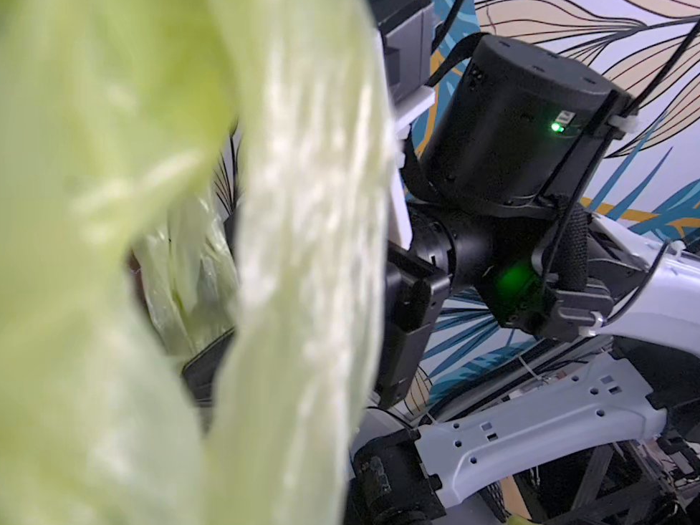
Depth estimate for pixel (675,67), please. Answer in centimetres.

It's roughly 67.9 centimetres from the lens.

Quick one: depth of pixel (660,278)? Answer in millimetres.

The camera is 360 millimetres from pixel (660,278).

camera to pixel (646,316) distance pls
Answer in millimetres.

371 millimetres.

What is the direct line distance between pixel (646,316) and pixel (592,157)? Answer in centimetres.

It's about 14.5 centimetres.

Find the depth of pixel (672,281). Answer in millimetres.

Close to 366 millimetres.

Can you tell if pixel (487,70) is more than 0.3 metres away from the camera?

no

